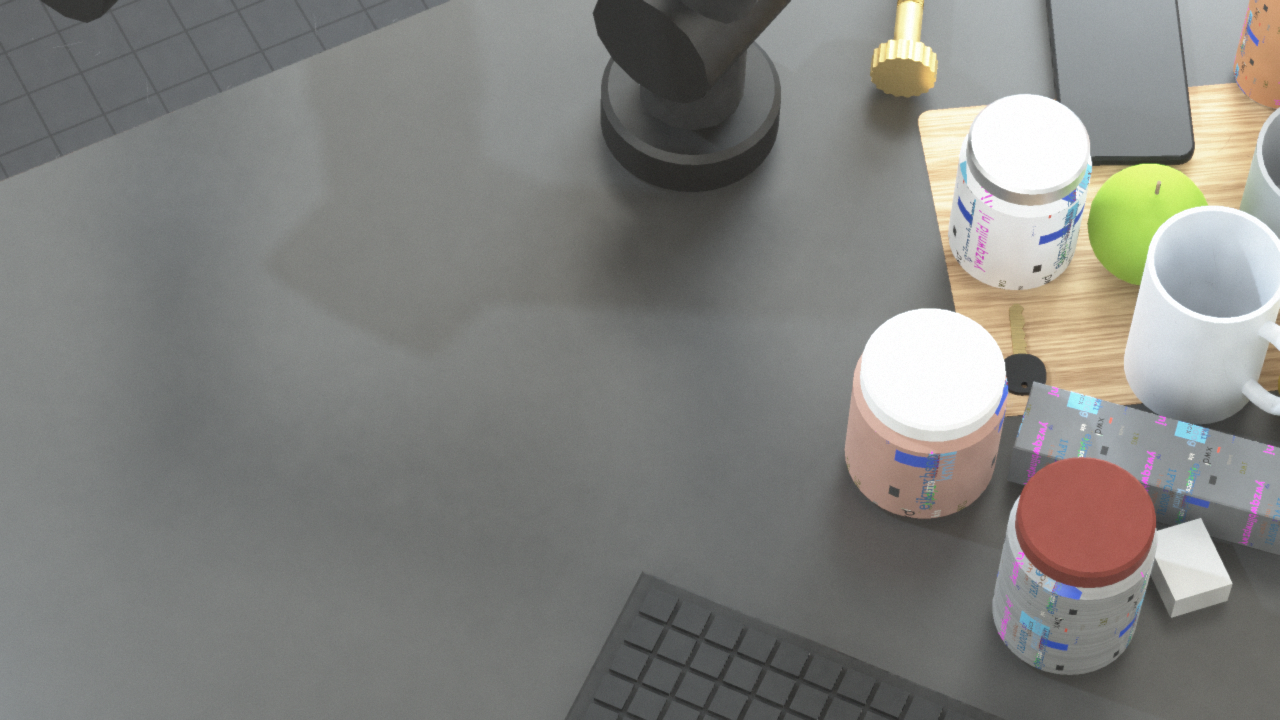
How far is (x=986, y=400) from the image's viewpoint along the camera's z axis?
2.05 metres

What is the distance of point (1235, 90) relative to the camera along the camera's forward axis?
7.472ft

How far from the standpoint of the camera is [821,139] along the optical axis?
7.393 feet

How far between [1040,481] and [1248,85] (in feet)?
1.21

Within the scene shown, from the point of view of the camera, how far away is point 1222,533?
211.0cm

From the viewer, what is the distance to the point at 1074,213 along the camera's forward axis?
84.62 inches

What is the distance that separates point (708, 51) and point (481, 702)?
0.37m

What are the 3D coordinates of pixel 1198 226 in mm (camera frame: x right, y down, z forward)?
(304, -73, 2117)

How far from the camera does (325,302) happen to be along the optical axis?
86.09 inches

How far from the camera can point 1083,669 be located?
2060mm

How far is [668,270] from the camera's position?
2.20m

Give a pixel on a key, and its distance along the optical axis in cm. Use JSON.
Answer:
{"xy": [1021, 361], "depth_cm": 217.0}

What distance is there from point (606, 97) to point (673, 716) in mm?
389

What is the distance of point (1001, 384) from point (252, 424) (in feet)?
1.36

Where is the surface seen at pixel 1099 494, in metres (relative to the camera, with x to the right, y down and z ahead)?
(0.237, 0.069, 2.004)

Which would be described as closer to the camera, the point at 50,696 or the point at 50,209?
the point at 50,696

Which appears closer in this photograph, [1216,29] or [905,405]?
[905,405]

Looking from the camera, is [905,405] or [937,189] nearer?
[905,405]
